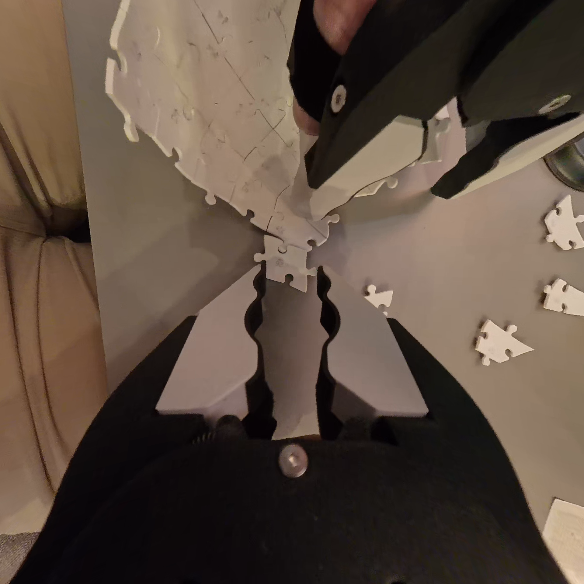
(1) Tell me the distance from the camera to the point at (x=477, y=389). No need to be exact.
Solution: 18cm
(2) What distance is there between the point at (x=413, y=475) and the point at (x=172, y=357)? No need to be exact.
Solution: 7cm
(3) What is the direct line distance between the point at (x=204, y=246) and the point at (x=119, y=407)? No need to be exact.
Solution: 11cm
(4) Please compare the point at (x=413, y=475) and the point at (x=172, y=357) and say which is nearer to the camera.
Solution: The point at (x=413, y=475)
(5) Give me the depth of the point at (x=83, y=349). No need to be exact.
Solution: 18cm
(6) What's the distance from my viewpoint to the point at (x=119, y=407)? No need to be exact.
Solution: 6cm
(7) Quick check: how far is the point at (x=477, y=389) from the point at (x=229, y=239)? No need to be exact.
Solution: 20cm
